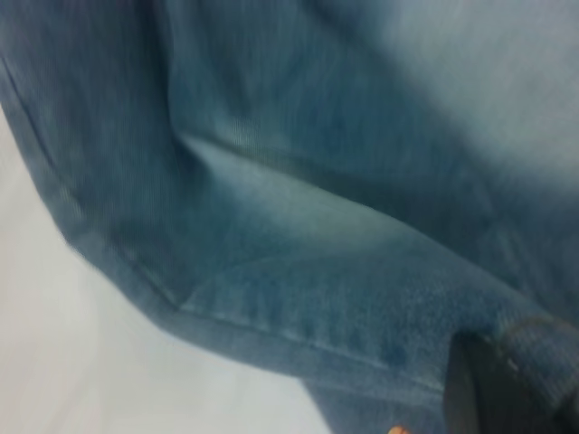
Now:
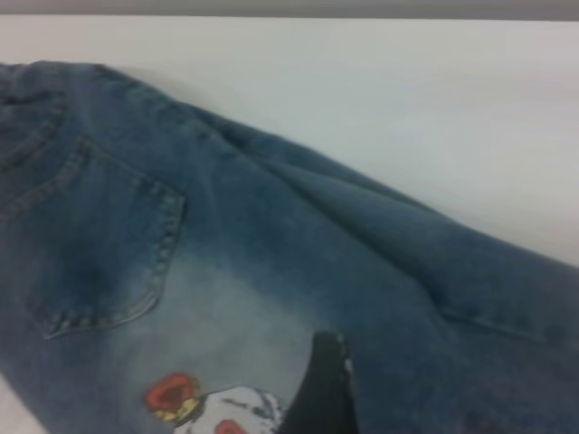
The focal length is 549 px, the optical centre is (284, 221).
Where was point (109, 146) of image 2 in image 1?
out of view
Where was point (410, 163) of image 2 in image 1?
out of view
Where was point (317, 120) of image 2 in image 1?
out of view
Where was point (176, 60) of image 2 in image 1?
out of view
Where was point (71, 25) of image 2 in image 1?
out of view
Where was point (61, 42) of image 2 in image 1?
out of view
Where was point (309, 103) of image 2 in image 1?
out of view
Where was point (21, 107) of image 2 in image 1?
out of view
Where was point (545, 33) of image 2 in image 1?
out of view
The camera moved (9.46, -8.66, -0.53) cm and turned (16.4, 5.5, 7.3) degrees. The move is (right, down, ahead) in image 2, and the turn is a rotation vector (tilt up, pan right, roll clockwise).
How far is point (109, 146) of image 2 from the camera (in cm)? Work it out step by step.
In image 1: out of view, so can't triangulate
Depth by eye ≈ 33.9 cm
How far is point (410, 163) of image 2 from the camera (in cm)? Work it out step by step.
In image 1: out of view, so can't triangulate
Depth by eye ≈ 31.2 cm
